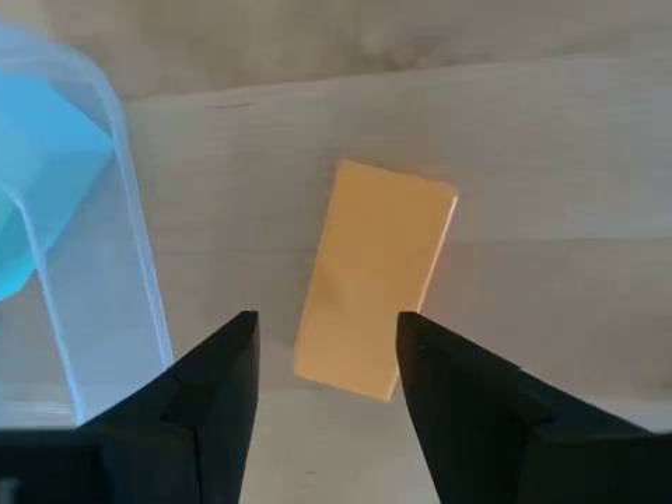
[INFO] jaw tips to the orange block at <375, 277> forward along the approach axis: 1.4cm
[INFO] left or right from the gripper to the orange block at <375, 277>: right
